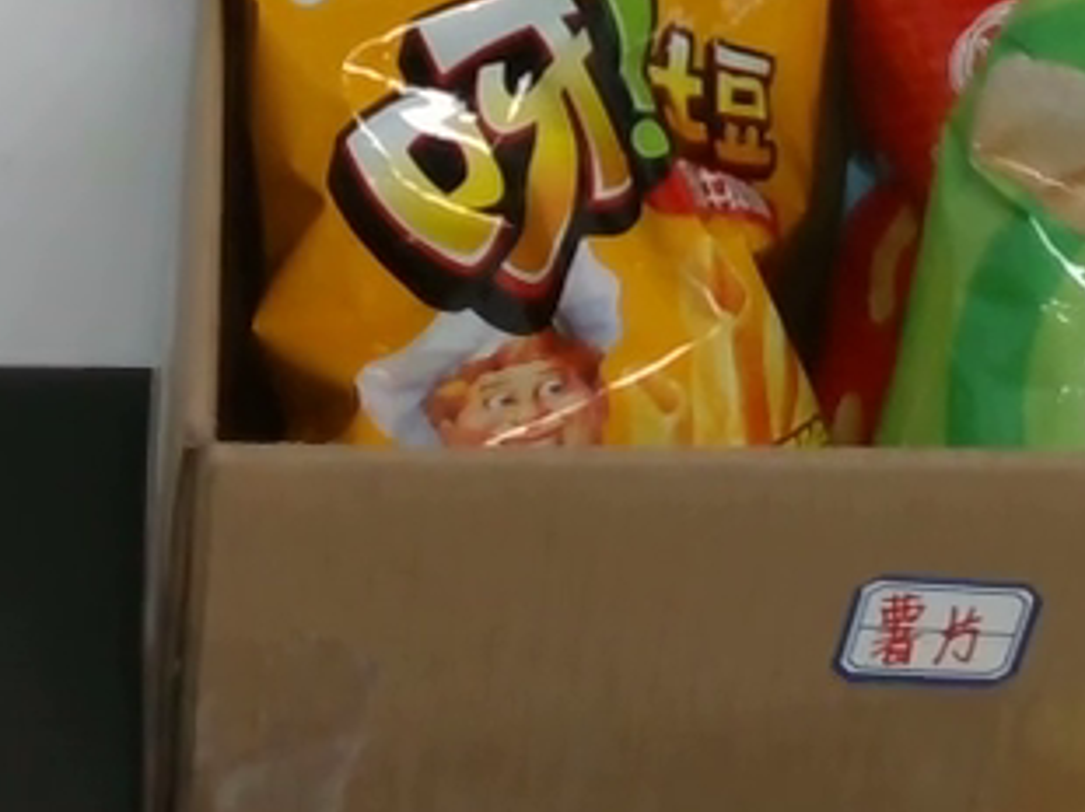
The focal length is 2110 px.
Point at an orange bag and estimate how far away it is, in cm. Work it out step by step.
Location: (540, 145)
Edges: (258, 149), (814, 169)
Span in pixels = √((814 - 258)² + (169 - 149)²) = 556 px
Physical span ≈ 14.6 cm
Depth = focal length · physical span / span in pixels = 2110 · 14.6 / 556 = 55.4 cm
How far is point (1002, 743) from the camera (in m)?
0.441
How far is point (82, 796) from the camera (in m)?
0.507
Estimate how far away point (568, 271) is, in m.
0.496
